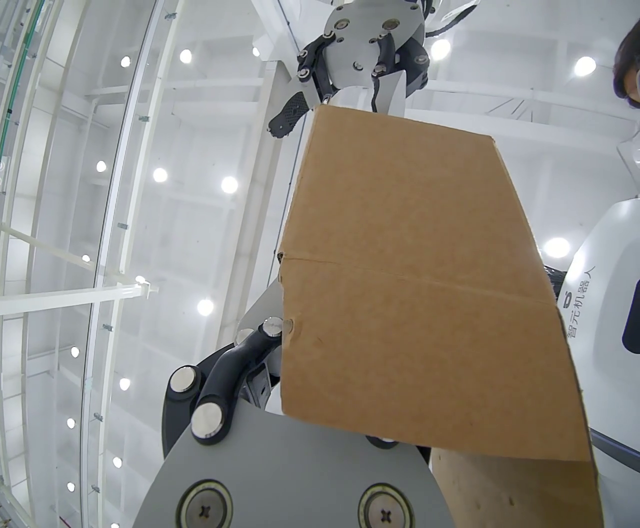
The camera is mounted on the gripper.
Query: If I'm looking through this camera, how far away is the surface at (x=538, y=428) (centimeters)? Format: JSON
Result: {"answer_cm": 5.0}
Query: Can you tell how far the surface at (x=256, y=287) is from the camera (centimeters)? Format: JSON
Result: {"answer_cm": 296.2}
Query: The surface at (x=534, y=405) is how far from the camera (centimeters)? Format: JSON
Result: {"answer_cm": 5.1}
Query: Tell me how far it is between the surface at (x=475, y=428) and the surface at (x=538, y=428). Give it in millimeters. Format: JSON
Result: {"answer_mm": 16}
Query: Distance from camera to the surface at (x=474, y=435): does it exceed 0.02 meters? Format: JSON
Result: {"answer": true}
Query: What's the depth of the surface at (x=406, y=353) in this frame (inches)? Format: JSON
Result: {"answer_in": 2.3}
